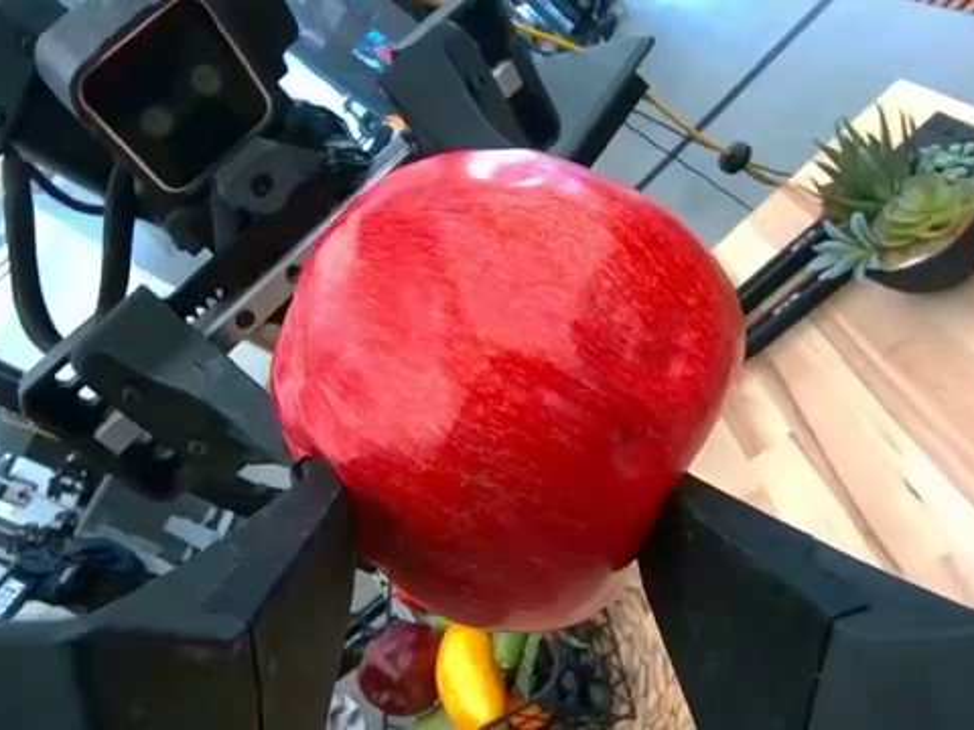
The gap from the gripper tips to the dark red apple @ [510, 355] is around 3.1 cm.
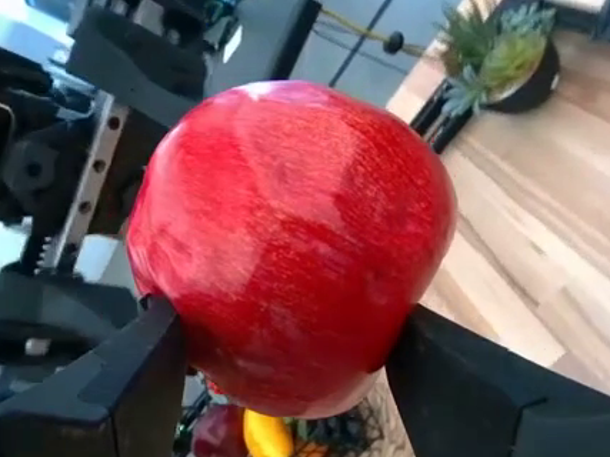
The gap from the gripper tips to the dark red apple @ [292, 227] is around 3.1 cm.
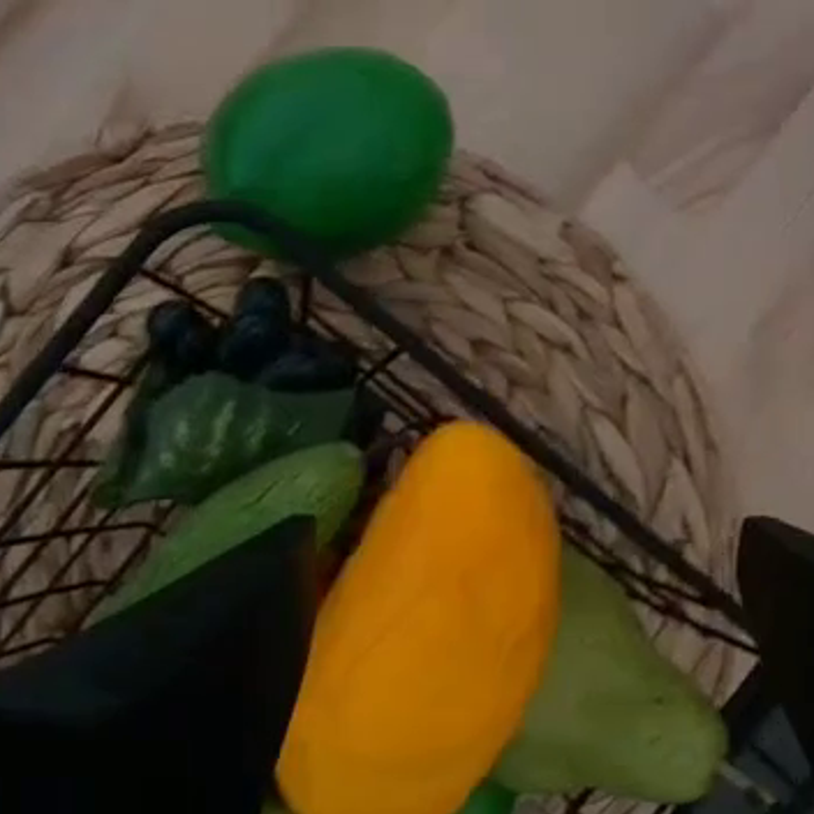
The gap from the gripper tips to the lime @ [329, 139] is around 17.3 cm.
